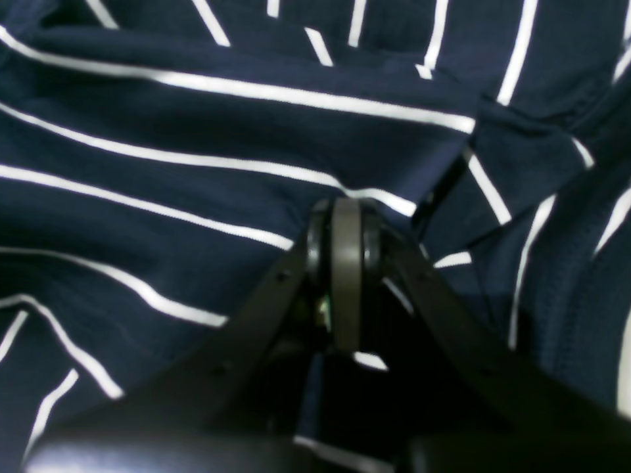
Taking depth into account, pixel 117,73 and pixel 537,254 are 14.8 centimetres apart.
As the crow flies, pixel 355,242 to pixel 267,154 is 5.1 centimetres.
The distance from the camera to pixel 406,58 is 11.9 centimetres.
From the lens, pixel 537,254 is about 10.8 centimetres away.
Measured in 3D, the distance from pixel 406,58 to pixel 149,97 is 8.6 centimetres.
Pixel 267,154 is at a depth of 12.3 centimetres.
